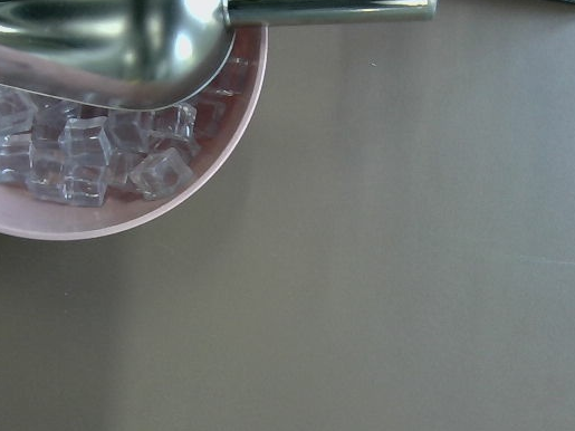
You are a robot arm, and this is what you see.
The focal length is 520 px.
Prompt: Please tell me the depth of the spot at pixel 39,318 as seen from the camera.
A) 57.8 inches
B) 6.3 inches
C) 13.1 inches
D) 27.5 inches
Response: C

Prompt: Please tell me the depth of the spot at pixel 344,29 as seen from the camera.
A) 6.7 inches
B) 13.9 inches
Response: B

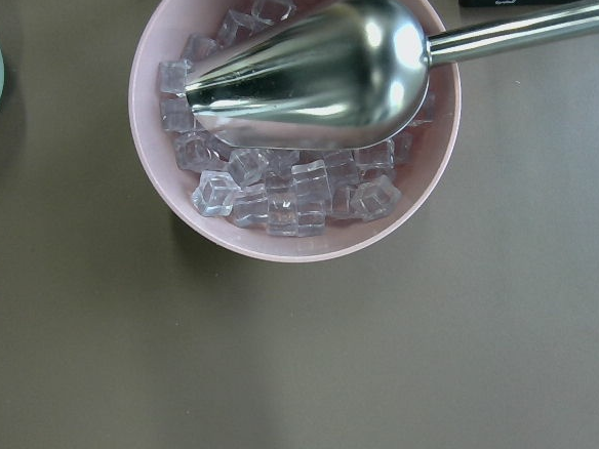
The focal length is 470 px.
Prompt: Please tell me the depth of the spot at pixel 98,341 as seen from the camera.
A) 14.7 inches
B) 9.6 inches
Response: A

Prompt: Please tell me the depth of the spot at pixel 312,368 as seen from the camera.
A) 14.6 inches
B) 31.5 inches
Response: A

